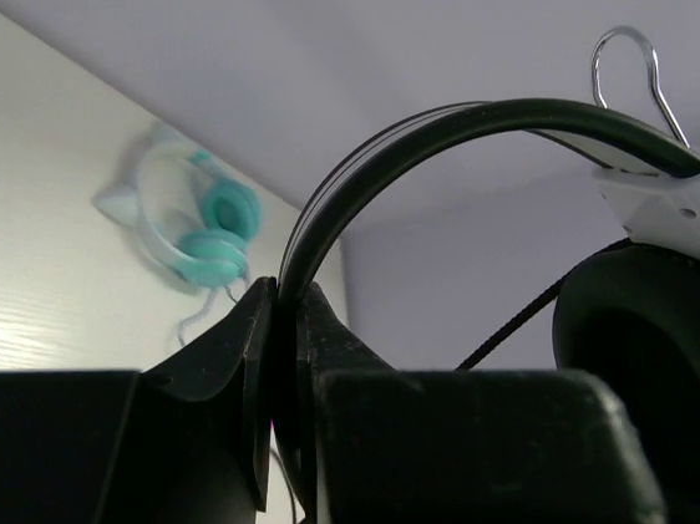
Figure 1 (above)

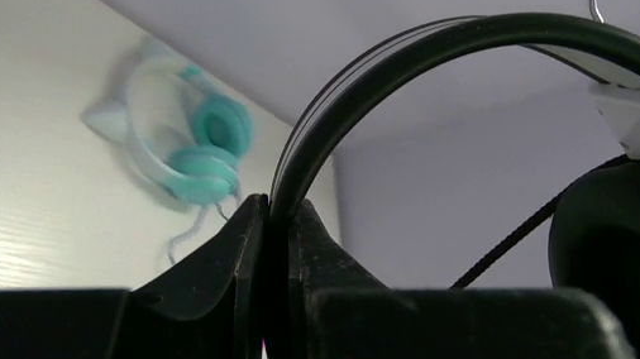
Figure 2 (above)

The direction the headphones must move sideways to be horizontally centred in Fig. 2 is right.
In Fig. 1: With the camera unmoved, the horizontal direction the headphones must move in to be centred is right.
